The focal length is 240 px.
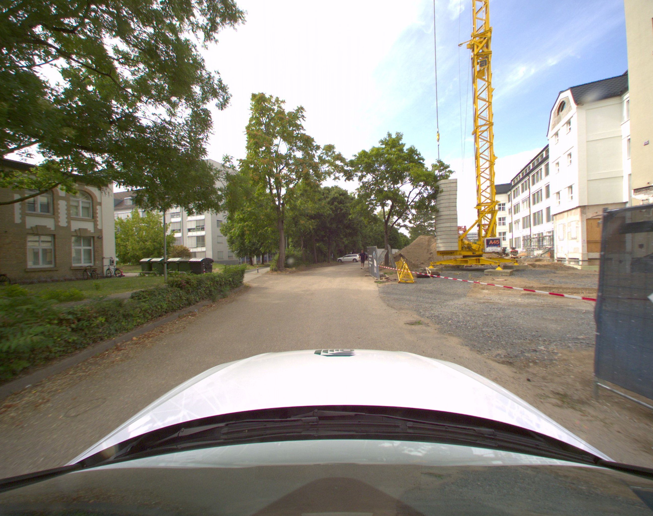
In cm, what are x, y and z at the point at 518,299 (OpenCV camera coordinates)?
(631, 143, 824)

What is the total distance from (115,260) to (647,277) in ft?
90.7

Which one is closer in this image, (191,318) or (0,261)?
(191,318)

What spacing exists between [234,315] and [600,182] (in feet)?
126

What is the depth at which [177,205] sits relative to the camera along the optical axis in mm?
6598

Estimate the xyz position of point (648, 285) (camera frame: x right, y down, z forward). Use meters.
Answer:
(2.89, 0.26, 2.22)

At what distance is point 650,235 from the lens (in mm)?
2237

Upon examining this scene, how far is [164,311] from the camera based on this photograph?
566 centimetres

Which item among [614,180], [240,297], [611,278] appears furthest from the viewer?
[614,180]

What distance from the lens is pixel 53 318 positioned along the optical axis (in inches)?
129

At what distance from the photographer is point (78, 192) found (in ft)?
51.6

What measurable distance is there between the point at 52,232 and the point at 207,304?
1878 cm

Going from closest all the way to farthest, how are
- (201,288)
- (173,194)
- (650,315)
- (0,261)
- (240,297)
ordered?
(650,315) < (173,194) < (201,288) < (240,297) < (0,261)

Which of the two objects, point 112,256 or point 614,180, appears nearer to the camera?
point 112,256

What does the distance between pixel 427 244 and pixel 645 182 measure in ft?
59.2

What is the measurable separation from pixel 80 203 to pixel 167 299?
67.9ft

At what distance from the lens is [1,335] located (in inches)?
103

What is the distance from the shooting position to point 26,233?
1600cm

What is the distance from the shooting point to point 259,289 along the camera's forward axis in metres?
11.0

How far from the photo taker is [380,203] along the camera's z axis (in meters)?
20.5

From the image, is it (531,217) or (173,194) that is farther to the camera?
(531,217)

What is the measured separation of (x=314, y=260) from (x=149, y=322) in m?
30.4

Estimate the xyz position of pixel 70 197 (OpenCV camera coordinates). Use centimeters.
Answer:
(-1932, -433, 1809)
